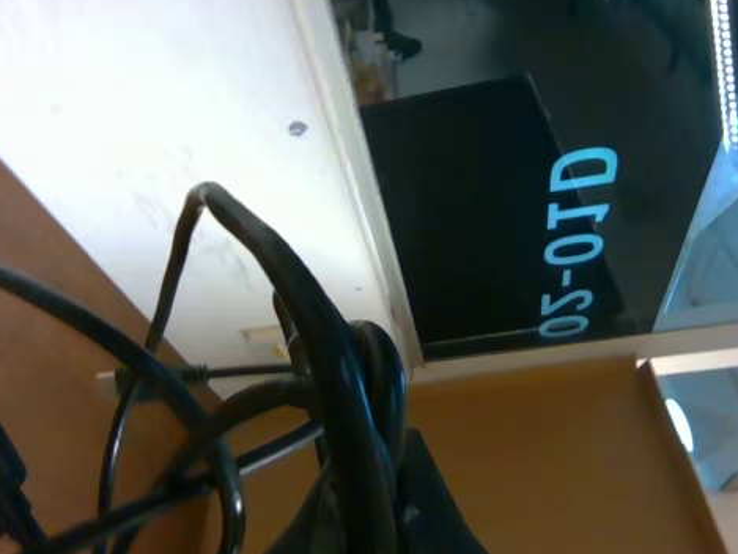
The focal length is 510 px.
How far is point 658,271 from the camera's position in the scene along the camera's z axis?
2.605ft

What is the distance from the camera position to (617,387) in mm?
876

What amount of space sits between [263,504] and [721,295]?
34.02 inches

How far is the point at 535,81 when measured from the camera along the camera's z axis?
556 mm

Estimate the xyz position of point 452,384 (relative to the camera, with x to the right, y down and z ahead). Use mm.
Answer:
(157, 202, 953)

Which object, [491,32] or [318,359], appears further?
[491,32]

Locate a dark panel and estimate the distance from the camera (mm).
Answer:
(469,227), 731 mm

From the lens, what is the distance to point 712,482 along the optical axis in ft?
5.454

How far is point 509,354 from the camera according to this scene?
0.966 meters

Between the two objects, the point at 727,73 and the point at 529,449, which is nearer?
the point at 727,73

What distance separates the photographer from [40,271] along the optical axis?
60.7 centimetres

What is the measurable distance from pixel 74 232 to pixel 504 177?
0.554 m

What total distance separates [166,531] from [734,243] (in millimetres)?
957

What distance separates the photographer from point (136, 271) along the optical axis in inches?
28.23

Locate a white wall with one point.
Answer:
[109, 117]

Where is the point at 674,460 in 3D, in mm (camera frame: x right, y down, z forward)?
(479, 288, 776)

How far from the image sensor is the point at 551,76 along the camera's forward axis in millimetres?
551

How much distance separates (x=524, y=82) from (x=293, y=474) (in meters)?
0.732

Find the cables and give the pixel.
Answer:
[345,402]
